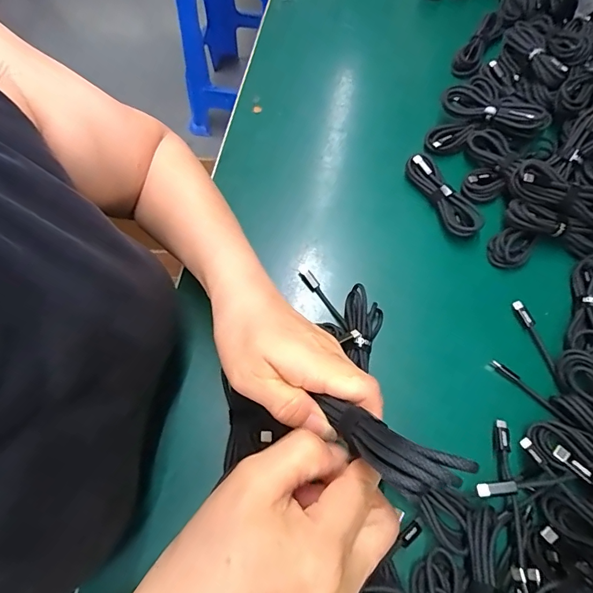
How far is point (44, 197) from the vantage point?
8.98 inches

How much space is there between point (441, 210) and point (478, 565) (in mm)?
320

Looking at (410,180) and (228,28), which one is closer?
(410,180)

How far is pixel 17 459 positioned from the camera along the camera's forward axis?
0.710 feet

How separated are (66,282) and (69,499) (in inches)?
5.03

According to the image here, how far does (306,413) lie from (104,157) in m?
0.22

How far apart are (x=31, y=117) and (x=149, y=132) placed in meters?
0.12

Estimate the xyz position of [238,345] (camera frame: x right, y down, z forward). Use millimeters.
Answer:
(-34, 28, 245)

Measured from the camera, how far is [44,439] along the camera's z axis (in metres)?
0.23

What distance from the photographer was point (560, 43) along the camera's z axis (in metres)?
0.51

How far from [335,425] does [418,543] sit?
6.82 inches

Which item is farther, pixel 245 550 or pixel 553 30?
pixel 553 30

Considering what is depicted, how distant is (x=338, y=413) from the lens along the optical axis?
22.6 centimetres

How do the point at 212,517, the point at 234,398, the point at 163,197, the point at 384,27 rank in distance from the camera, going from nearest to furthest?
the point at 212,517
the point at 163,197
the point at 234,398
the point at 384,27

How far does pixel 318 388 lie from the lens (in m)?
0.23

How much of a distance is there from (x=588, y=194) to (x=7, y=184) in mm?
477

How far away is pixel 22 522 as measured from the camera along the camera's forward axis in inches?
8.52

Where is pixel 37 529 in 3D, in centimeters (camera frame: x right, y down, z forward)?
(-13.8, 12.4, 22.5)

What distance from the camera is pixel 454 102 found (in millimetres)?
488

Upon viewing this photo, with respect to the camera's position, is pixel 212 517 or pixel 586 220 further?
pixel 586 220

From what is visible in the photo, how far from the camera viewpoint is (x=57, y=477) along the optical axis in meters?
0.24

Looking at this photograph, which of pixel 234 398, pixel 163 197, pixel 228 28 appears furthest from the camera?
pixel 228 28

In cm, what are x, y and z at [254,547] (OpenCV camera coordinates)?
(-1.7, 10.2, 17.1)
